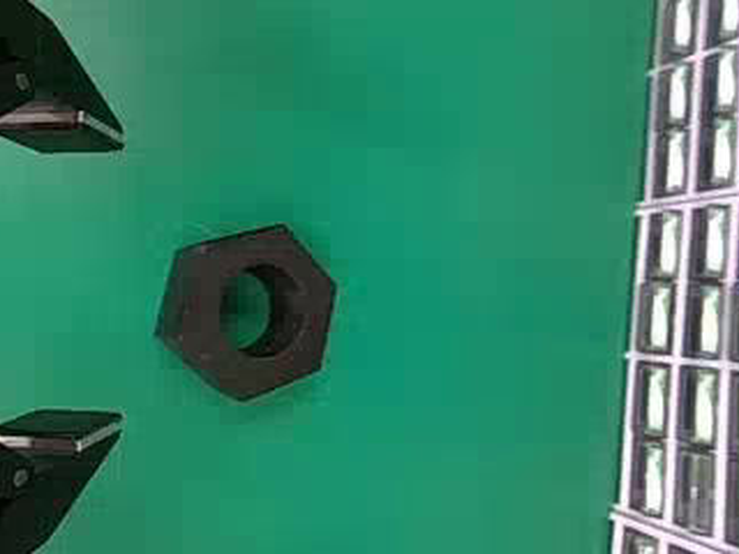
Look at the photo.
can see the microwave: 0.
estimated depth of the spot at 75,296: 260 millimeters.
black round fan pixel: Black round fan not found.
